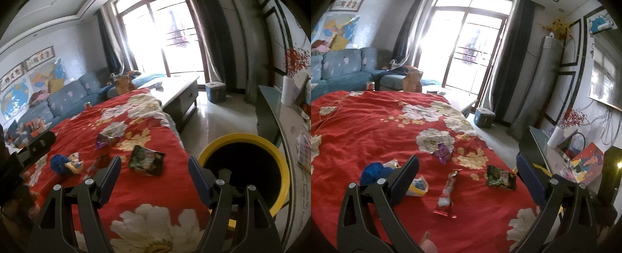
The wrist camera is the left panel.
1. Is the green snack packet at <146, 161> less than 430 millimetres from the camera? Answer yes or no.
yes
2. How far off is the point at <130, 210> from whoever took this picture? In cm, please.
15 centimetres
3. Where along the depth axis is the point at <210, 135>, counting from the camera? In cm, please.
107 centimetres
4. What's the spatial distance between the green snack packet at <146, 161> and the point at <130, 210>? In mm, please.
100 millimetres
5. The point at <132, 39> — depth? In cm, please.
218 centimetres
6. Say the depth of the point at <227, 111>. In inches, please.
51 inches
